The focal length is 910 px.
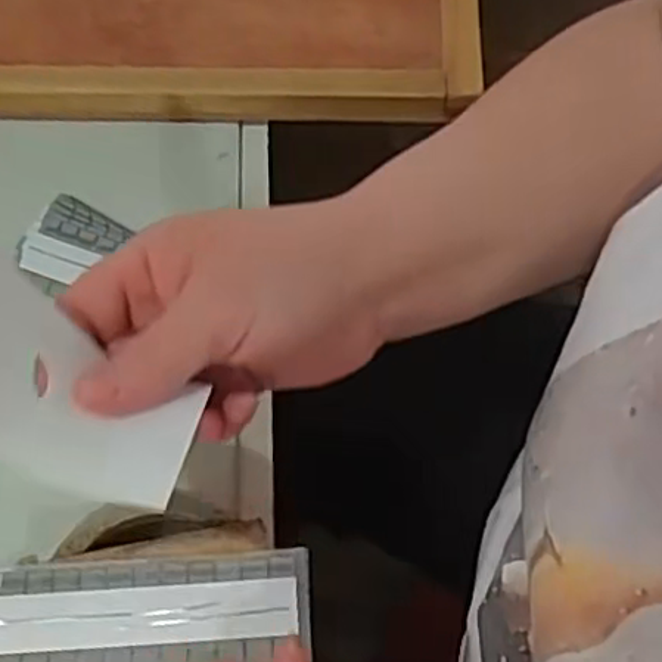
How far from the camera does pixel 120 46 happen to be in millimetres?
524

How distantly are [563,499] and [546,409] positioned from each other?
40 millimetres

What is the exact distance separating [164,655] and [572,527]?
0.159m

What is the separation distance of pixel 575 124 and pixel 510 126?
27mm

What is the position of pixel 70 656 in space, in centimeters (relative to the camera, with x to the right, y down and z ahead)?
(-10.0, 12.5, 33.7)

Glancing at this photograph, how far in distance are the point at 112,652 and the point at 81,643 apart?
13 millimetres

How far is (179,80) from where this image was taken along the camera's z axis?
49.7cm

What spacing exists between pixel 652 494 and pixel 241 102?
1.046ft

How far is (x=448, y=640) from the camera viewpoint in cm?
59.7

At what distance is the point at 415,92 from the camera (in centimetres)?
49.5

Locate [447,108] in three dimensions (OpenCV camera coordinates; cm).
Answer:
(6.2, -11.9, 49.5)

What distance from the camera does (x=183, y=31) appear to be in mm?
531

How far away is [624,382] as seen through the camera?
0.295 m

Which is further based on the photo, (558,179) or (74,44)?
(74,44)

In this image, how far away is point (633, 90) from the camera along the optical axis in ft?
1.286

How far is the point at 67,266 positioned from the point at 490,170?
22.3cm

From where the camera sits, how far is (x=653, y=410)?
28.0 centimetres

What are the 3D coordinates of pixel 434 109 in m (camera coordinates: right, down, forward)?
(0.055, -0.119, 0.498)

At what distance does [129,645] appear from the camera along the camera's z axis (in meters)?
0.340
